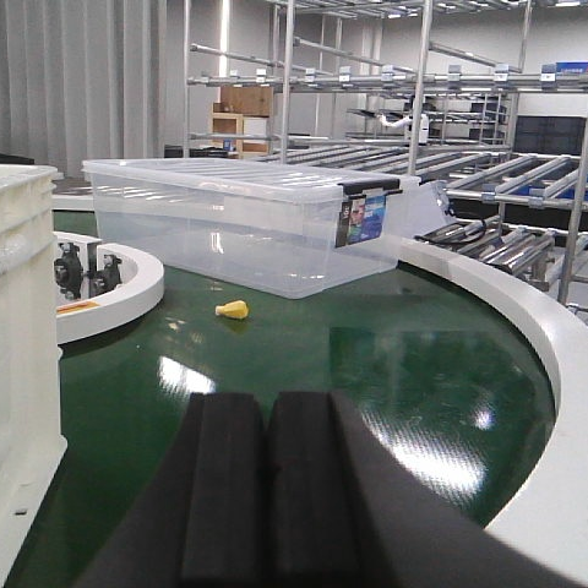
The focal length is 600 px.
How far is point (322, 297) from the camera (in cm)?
96.1
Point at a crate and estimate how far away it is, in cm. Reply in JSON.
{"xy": [267, 227], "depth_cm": 94.9}
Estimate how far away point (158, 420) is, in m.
0.550
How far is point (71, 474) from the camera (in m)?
0.462
